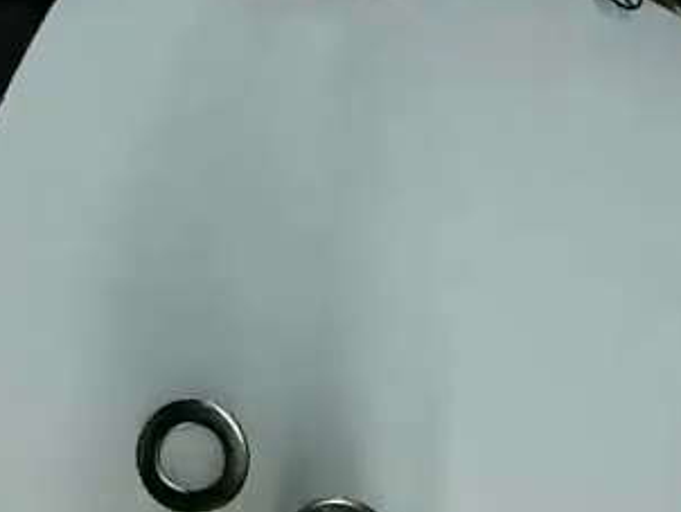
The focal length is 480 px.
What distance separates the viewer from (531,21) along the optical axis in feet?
0.77

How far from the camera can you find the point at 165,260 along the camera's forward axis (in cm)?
15.7

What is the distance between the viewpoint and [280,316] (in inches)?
6.07

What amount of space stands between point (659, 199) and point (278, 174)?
181 mm

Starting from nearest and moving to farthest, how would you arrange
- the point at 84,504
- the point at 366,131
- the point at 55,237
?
the point at 84,504 < the point at 55,237 < the point at 366,131

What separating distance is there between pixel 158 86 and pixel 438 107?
0.12 meters

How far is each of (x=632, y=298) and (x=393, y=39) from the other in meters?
0.15

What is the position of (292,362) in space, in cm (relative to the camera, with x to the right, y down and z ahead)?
(-1.5, 3.4, 14.9)

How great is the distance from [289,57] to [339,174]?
0.07 metres

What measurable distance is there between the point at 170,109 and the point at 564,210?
16.6cm

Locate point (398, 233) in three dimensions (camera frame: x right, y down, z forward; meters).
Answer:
(0.020, -0.008, 0.170)

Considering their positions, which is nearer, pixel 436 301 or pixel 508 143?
pixel 436 301

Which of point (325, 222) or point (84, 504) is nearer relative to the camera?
point (84, 504)

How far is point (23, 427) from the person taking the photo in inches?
5.10

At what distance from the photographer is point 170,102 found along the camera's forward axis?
0.18 metres

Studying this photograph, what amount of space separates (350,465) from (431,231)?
0.09 m

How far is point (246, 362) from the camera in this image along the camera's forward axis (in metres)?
0.15

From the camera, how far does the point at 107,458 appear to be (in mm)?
130

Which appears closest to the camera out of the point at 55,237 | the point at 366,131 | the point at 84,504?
the point at 84,504

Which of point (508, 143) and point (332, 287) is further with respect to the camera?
point (508, 143)

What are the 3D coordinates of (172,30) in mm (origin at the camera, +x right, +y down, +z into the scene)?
(-76, -111, 200)

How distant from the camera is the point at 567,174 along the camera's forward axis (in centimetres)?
19.2

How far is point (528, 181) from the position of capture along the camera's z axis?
187mm
